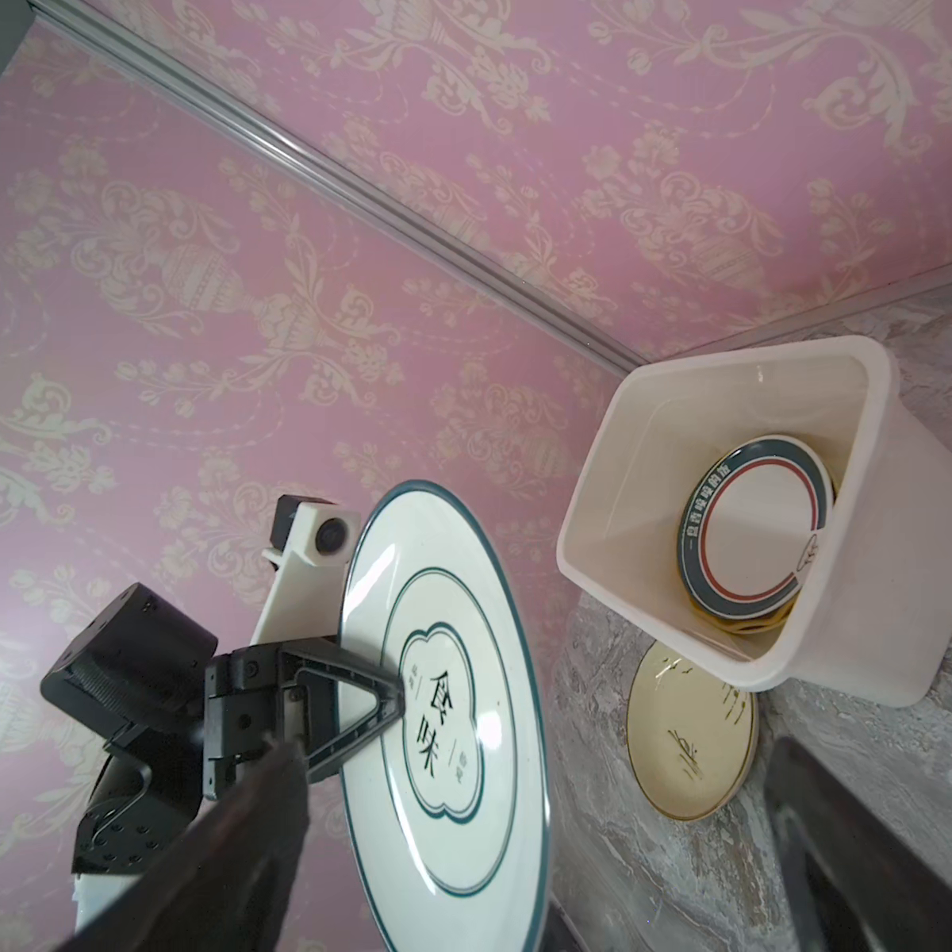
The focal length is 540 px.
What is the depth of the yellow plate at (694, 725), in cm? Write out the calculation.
Physical span ~ 14.5 cm
Edges: (626, 709), (745, 775)
Span in pixels = sqrt((745 - 626)**2 + (775 - 709)**2) = 136 px
Depth = focal length * physical span / span in pixels = 540 * 14.5 / 136 = 57.6 cm
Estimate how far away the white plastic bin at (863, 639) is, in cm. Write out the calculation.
Physical span ~ 22.9 cm
Edges: (720, 677), (846, 337)
Span in pixels = sqrt((846 - 720)**2 + (677 - 337)**2) = 363 px
Depth = focal length * physical span / span in pixels = 540 * 22.9 / 363 = 34.1 cm
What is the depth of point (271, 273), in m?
0.76
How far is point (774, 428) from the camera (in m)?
0.54
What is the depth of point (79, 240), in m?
0.67
